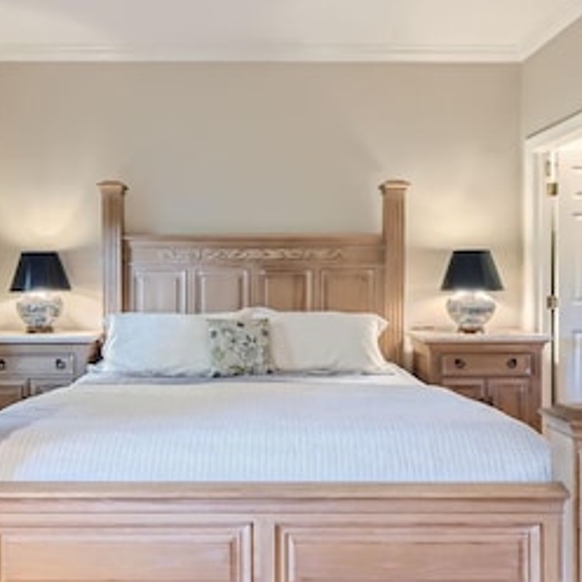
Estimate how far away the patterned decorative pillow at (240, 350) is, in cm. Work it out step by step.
Opposite edges: (208, 346), (270, 346)
Real span: about 31.5 cm
Span in pixels = 270 - 208 = 62 px
Focal length: about 630 px
Distance = focal length * real span / span in pixels = 630 * 31.5 / 62 = 320.1 cm
